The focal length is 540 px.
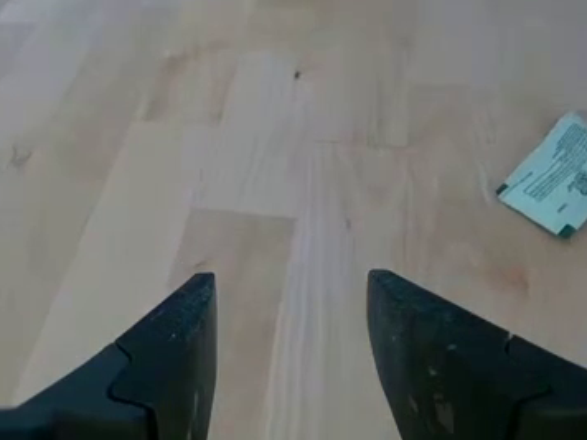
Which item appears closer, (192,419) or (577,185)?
(192,419)

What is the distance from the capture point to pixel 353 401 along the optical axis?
0.195 meters

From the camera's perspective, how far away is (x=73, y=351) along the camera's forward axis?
0.206 meters

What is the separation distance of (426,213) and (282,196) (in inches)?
2.48

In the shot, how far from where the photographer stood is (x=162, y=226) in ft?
0.782

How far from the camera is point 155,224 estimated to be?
239 mm

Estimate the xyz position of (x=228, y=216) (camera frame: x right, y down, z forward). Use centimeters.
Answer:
(-3.0, -0.2, 24.0)

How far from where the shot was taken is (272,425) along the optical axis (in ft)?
0.625

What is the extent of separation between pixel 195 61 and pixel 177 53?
1.4cm

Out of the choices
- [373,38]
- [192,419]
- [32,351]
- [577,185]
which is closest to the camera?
[192,419]

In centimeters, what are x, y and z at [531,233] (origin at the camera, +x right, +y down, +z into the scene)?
(9.7, 0.5, 23.0)

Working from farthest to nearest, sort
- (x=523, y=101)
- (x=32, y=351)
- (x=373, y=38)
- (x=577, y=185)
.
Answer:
(x=373, y=38), (x=523, y=101), (x=577, y=185), (x=32, y=351)

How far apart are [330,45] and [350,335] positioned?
172 millimetres

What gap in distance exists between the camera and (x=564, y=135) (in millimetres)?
250

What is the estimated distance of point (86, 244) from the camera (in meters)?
0.234

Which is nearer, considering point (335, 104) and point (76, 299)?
point (76, 299)

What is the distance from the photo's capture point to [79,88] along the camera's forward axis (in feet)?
0.960

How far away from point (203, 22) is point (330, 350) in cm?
21.9

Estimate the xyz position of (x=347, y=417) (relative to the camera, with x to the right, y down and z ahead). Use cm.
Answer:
(1.8, 6.9, 19.2)

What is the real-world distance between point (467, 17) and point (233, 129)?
0.153 m

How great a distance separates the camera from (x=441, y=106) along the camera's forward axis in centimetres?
27.3

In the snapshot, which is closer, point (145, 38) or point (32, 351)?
point (32, 351)

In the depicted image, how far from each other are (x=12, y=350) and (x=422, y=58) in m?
0.246
